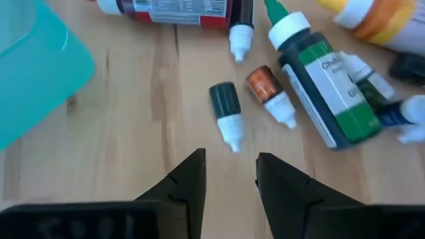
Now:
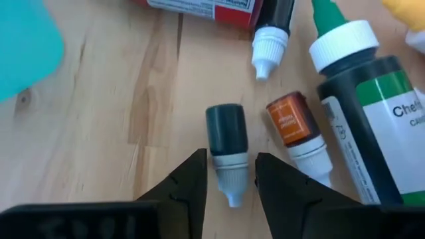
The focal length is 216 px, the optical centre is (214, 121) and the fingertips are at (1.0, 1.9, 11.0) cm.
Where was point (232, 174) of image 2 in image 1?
[233, 128]
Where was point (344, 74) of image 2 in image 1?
[291, 47]
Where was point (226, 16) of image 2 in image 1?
[208, 22]
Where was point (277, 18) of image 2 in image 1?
[243, 18]
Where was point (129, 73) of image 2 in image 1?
[145, 72]
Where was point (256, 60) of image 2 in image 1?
[234, 49]
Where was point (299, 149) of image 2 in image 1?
[271, 102]
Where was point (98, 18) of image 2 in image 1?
[114, 35]
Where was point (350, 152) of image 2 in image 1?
[303, 98]
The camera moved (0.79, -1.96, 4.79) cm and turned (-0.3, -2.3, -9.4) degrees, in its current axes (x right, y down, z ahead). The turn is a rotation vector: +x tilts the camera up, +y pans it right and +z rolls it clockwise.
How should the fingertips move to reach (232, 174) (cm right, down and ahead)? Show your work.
In image 1: (233, 128)
Lens distortion: small
With the camera's turn undone = (233, 128) rotated by (0.3, 2.3, 9.4) degrees = (240, 131)
Shift in y = 131 - 174 = -43 px
Pixels from centre = 131 - 121 = 10 px
Depth = (focal length * move down - pixels from centre * move ahead) / shift = (216 * (-1.96) - 10 * 4.79) / (-43) = (-423.36 - 47.9) / (-43) = -471.26 / (-43) = 11.0 cm
Right of the camera = (x - centre x) * depth / focal length = (232 - 214) * 11.0 / 216 = 0.9 cm
Down from the camera = (y - centre y) * depth / focal length = (174 - 121) * 11.0 / 216 = 2.7 cm
From the fingertips = (right, down, depth) - fingertips = (0.9, 2.7, 11.0) - (1.0, 1.9, 11.0) = (-0.1, 0.8, 0.0) cm
Between the fingers? yes
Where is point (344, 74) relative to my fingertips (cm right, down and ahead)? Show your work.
In image 1: (291, 47)
Lens distortion: small
With the camera's turn undone = (291, 47) rotated by (0.3, 2.3, 9.4) degrees = (312, 59)
Shift in x = 312 - 344 = -32 px
Pixels from centre = 312 - 214 = 98 px
Depth = (focal length * move right - pixels from centre * move ahead) / shift = (216 * 0.79 - 98 * 4.79) / (-32) = (170.64 - 469.42) / (-32) = -298.78 / (-32) = 9.3 cm
Right of the camera = (x - centre x) * depth / focal length = (344 - 214) * 9.3 / 216 = 5.6 cm
Down from the camera = (y - centre y) * depth / focal length = (74 - 121) * 9.3 / 216 = -2.0 cm
From the fingertips = (right, down, depth) - fingertips = (5.6, -2.0, 9.3) - (1.0, 1.9, 11.0) = (4.6, -3.9, -1.7) cm
Between the fingers? no
